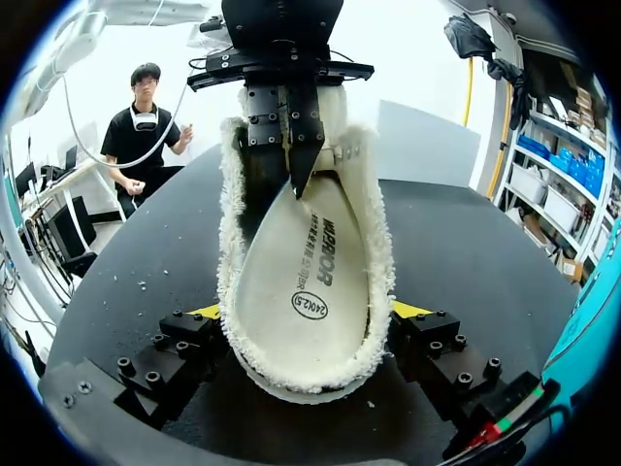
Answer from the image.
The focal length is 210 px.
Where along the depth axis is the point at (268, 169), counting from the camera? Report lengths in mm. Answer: 117 mm.
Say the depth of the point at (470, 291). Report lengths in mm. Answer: 134 mm.
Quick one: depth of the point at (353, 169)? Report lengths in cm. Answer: 12.0 cm.
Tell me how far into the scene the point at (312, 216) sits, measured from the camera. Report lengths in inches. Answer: 4.6 in.
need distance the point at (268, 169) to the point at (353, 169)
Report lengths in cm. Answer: 5.2 cm.
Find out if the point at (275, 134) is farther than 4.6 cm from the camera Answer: Yes.
